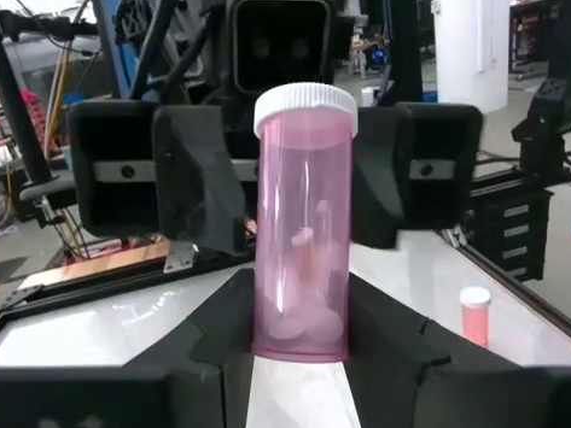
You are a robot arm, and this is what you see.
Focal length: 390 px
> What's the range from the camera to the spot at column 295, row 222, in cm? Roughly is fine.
Somewhere near 9 cm.
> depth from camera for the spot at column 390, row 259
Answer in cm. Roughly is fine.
Its depth is about 60 cm.
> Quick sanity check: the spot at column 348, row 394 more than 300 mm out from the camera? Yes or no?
Yes
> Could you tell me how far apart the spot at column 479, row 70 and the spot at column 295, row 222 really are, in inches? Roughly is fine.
175 in or so.
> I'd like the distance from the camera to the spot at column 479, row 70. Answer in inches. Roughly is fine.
I'd say 153 in.
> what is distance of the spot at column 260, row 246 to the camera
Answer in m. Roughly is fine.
Close to 0.09 m.
